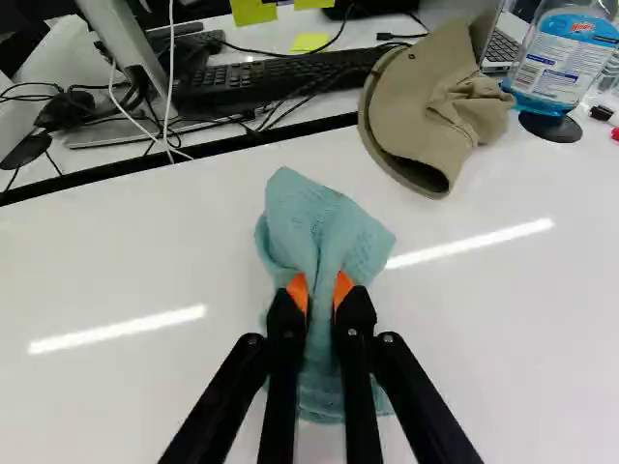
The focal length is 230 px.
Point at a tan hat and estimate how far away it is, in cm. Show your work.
Pixel: (428, 106)
Endpoints: (369, 153), (489, 78)
Size in pixels = √((489 − 369)² + (153 − 78)²) = 142 px
Actual size ≈ 21.2 cm
Depth = focal length × actual size ÷ size in pixels = 230 × 21.2 ÷ 142 = 34.3 cm
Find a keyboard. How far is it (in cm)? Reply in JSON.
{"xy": [235, 87], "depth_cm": 36.2}
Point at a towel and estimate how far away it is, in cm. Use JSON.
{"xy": [314, 232], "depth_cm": 15.6}
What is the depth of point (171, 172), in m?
0.324
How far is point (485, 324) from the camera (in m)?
0.202
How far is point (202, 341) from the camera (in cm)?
20.5
